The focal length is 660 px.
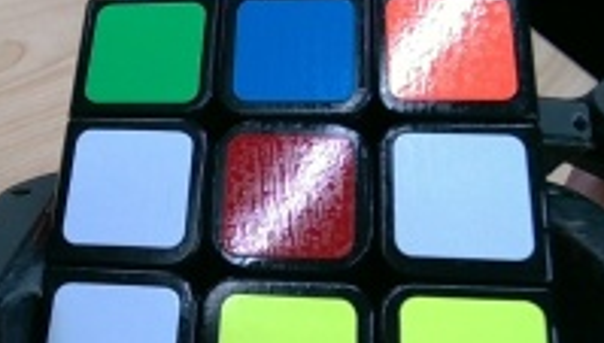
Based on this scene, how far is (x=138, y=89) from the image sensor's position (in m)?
0.09

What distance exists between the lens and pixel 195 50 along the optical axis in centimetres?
9.0

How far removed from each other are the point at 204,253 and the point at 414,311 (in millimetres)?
26

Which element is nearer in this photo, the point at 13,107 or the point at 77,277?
the point at 77,277

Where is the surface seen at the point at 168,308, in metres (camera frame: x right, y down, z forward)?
(-0.016, 0.016, 0.078)

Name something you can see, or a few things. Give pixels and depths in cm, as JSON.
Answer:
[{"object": "cube", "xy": [292, 195], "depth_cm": 8.3}]

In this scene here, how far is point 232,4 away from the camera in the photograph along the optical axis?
94mm

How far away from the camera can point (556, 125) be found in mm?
131

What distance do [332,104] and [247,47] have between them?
14 millimetres

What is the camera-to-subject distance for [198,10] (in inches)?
3.67

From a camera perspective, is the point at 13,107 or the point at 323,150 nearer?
the point at 323,150

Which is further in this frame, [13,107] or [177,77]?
[13,107]

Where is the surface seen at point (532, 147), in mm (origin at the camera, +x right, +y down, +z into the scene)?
(28, -3, 86)

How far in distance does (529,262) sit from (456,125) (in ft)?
0.06

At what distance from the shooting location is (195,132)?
8.6cm

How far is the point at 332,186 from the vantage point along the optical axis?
0.08m

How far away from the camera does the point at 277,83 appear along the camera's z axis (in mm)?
89
